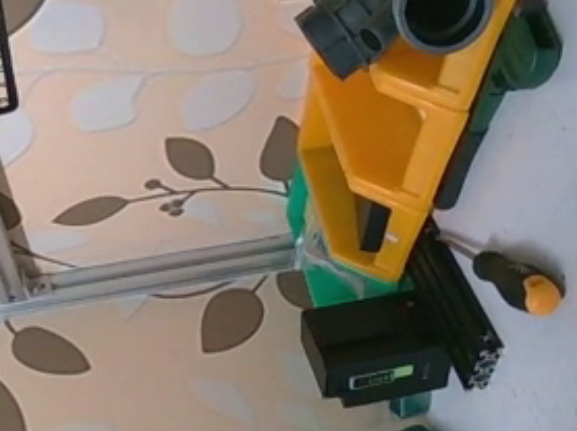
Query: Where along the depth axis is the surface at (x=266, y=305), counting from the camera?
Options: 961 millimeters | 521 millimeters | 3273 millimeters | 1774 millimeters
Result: 961 millimeters
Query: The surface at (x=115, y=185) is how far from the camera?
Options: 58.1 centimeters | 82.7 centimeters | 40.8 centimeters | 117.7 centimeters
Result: 82.7 centimeters
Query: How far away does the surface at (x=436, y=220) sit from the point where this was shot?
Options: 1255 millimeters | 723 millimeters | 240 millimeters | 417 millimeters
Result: 723 millimeters
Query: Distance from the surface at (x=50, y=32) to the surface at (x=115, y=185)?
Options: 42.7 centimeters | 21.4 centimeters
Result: 21.4 centimeters
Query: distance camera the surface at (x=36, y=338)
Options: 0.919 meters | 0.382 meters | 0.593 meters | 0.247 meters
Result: 0.919 meters
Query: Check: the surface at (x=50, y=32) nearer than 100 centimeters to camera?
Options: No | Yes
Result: Yes
